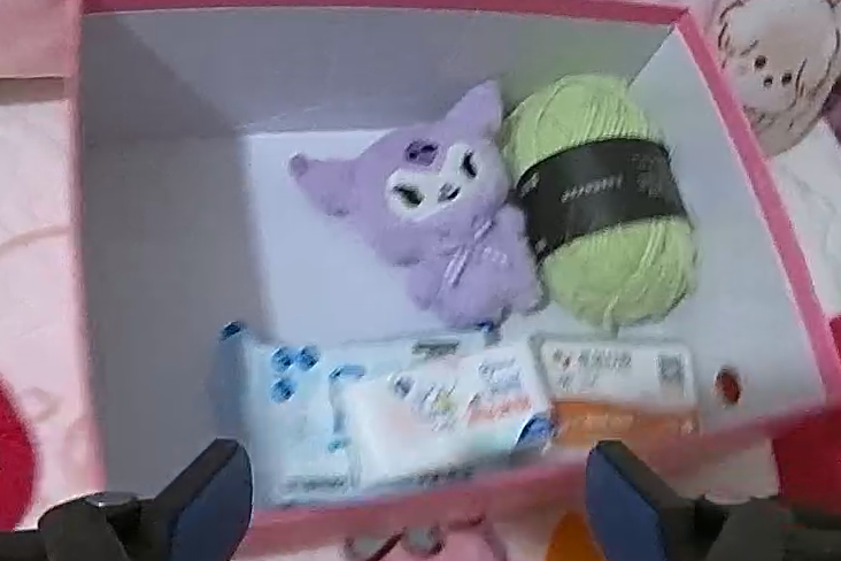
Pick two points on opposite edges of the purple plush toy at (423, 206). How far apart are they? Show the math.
Actual size ≈ 9.9 cm
Edge pixels: (394, 130), (469, 325)
Apparent size = √((469 − 394)² + (325 − 130)²) = 209 px
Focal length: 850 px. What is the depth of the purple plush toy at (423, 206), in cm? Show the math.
Depth = focal length × actual size ÷ apparent size = 850 × 9.9 ÷ 209 = 40.3 cm
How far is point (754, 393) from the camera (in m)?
0.37
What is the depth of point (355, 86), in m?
0.39
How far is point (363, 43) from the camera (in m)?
0.36
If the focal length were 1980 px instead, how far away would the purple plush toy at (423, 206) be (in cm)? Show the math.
Depth = focal length × actual size ÷ apparent size = 1980 × 9.9 ÷ 209 = 93.8 cm
